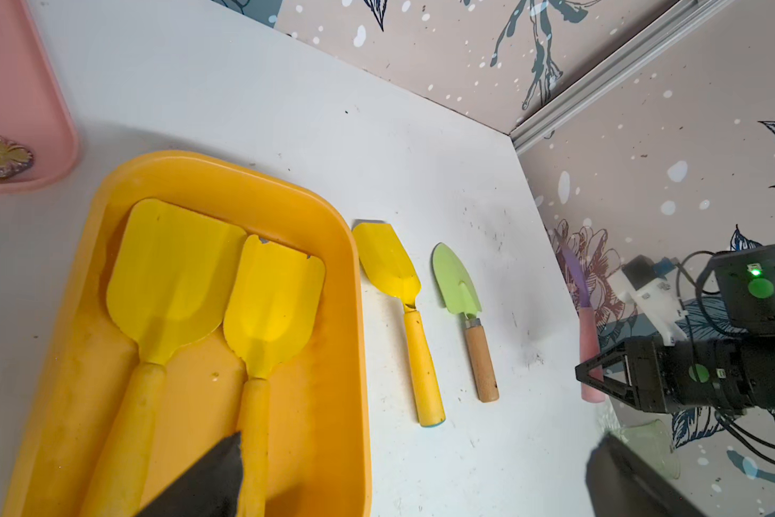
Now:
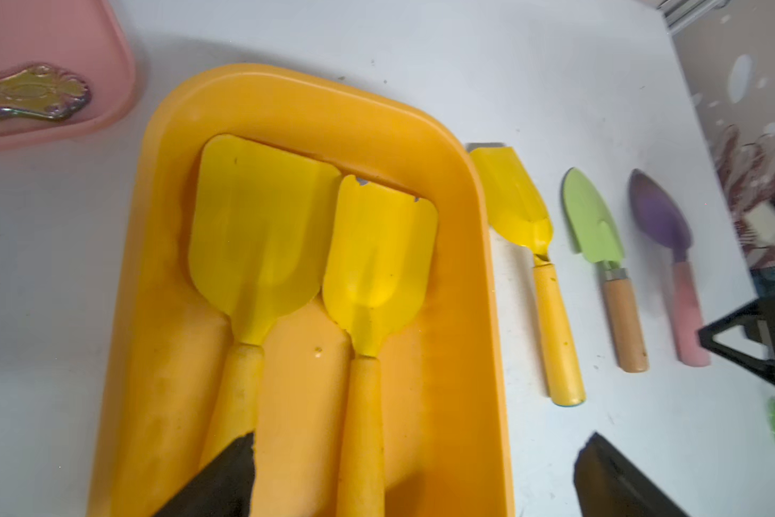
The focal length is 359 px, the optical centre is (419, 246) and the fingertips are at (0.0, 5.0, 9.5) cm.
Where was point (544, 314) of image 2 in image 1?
[412, 351]
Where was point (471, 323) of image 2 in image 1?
[344, 348]
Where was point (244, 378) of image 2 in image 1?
[147, 390]
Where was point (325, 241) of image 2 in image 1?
[228, 286]
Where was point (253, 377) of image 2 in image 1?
[156, 390]
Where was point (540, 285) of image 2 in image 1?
[409, 328]
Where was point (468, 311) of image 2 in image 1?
[343, 339]
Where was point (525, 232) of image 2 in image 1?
[397, 286]
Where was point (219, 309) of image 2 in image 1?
[129, 336]
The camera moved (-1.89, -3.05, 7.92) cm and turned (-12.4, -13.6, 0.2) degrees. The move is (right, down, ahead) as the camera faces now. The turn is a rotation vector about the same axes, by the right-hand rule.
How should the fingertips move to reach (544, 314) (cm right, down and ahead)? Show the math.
Same point in image 1: (412, 351)
Lens distortion: small
With the camera's turn undone = (412, 351) rotated by (12.4, 13.6, -0.2) degrees = (498, 271)
Parallax in x = 498 - 544 = -46 px
Pixels from centre = 498 - 419 = 79 px
Depth = (focal length * move right - pixels from centre * move ahead) / parallax = (359 * (-1.89) - 79 * 7.92) / (-46) = (-678.51 - 625.68) / (-46) = -1304.19 / (-46) = 28.4 cm
Right of the camera ~ 9.8 cm
Down from the camera ~ 5.0 cm
From the fingertips = (right, down, depth) - fingertips = (9.8, 5.0, 28.4) - (0.0, 5.0, 9.5) = (9.8, 0.0, 18.9) cm
Would closing now pinch that exact spot? no
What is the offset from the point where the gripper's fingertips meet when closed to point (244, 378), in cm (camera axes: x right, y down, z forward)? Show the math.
Same point in image 1: (147, 390)
Lens distortion: small
With the camera's turn undone = (147, 390) rotated by (12.4, 13.6, -0.2) degrees = (273, 294)
Parallax in y = 294 - 378 = -84 px
Pixels from centre = 294 - 246 = 48 px
Depth = (focal length * move down - pixels from centre * move ahead) / parallax = (359 * (-3.05) - 48 * 7.92) / (-84) = (-1094.95 - 380.16) / (-84) = -1475.11 / (-84) = 17.6 cm
Right of the camera ~ -8.6 cm
Down from the camera ~ 6.0 cm
From the fingertips = (right, down, depth) - fingertips = (-8.6, 6.0, 17.6) - (0.0, 5.0, 9.5) = (-8.6, 1.0, 8.1) cm
Would closing now pinch that exact spot? no
